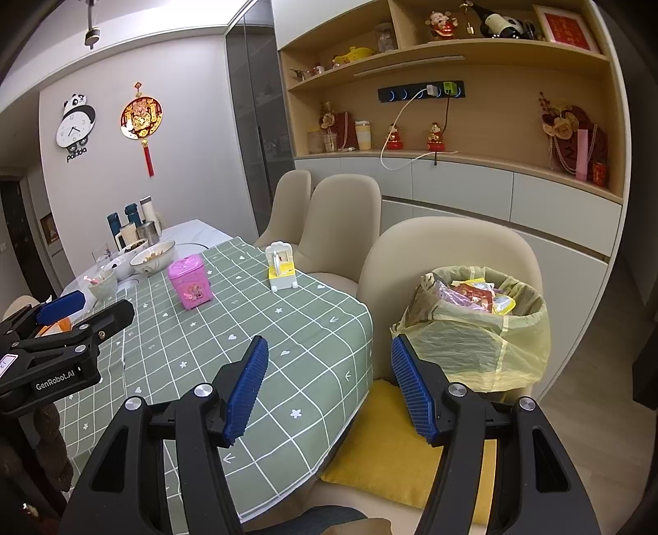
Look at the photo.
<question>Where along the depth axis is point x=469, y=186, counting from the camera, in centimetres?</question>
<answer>76.9 cm.</answer>
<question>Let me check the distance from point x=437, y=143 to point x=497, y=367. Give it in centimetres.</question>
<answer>107.7 cm.</answer>
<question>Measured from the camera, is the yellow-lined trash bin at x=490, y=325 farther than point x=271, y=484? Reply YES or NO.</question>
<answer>YES.</answer>
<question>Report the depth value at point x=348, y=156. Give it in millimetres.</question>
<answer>1150 mm.</answer>
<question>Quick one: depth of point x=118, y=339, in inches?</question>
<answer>16.0 in.</answer>
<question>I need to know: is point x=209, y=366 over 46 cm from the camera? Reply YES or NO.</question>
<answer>NO.</answer>
